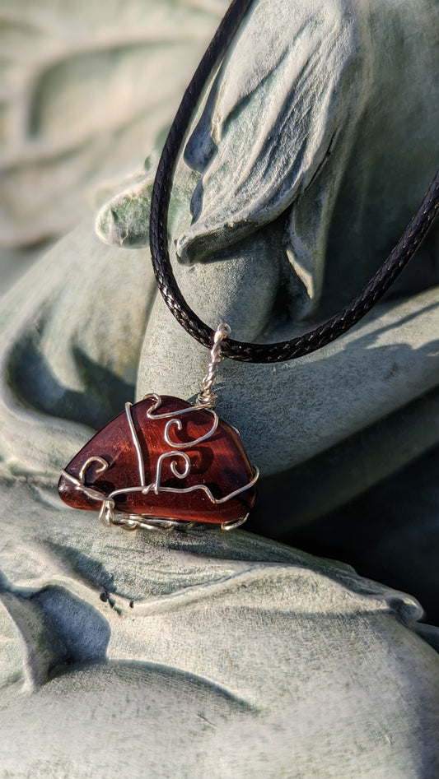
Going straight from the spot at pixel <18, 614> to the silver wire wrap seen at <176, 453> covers 3cm.
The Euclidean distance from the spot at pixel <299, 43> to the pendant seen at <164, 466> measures 5cm.
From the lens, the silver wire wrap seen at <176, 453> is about 12cm away.
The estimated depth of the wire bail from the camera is 13cm.
